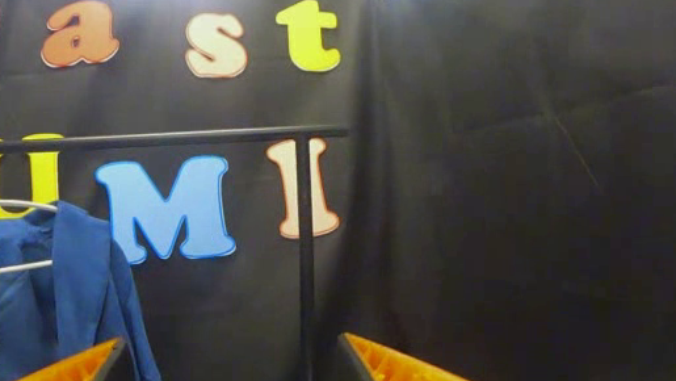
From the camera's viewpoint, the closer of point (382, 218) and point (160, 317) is point (160, 317).
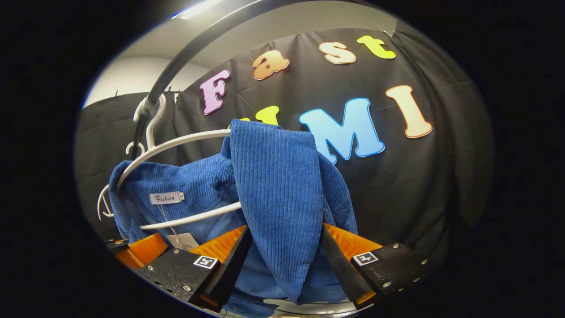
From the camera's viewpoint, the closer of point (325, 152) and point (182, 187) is point (182, 187).
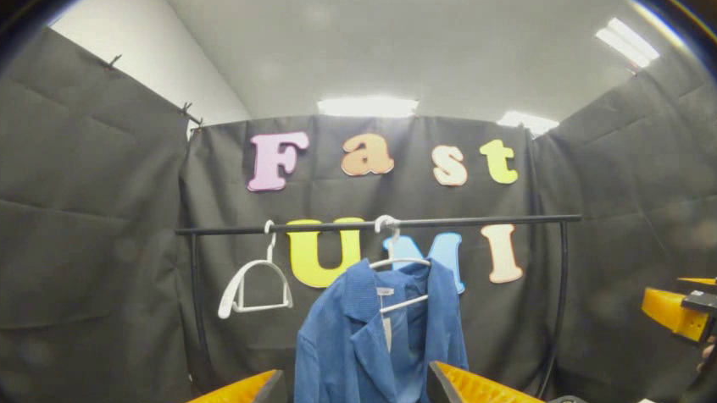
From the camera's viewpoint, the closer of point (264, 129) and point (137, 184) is point (137, 184).
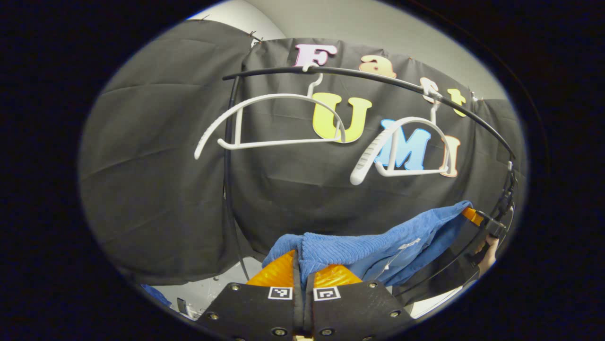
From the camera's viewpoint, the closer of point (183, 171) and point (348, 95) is point (183, 171).
